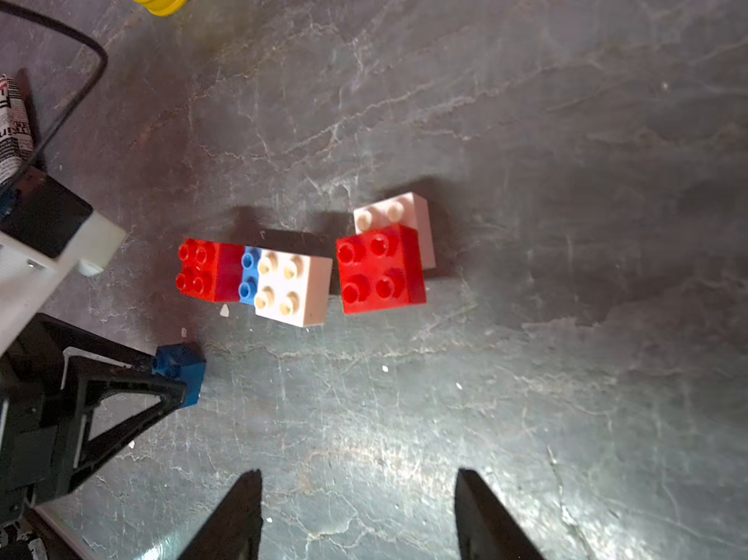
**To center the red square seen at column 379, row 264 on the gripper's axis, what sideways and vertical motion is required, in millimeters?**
right 10 / up 24

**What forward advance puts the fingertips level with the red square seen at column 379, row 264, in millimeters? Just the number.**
81

